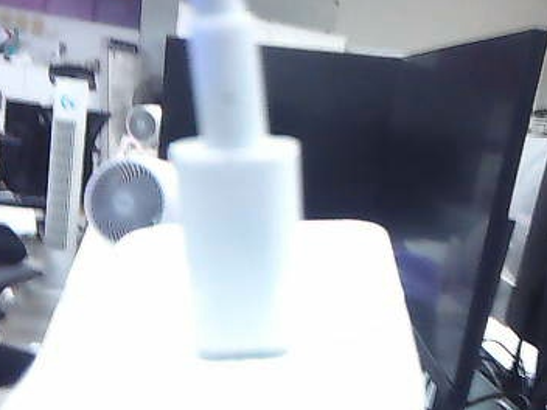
Comparing pixel [487, 134] with pixel [429, 78], the object at greater depth is pixel [429, 78].
From pixel [490, 205] to pixel [154, 111] it is 126.9 inches.
Between pixel [490, 205] and pixel [446, 210], the one that comes first in depth is pixel [490, 205].
The depth of pixel [36, 131] is 183.8 inches.
Measured from the camera, pixel [154, 111] is 145.0 inches away.
From the viewpoint of this photo, pixel [148, 66] is 245.6 inches away.
The direct distance between pixel [429, 78] and pixel [36, 131] works out to 162.1 inches.
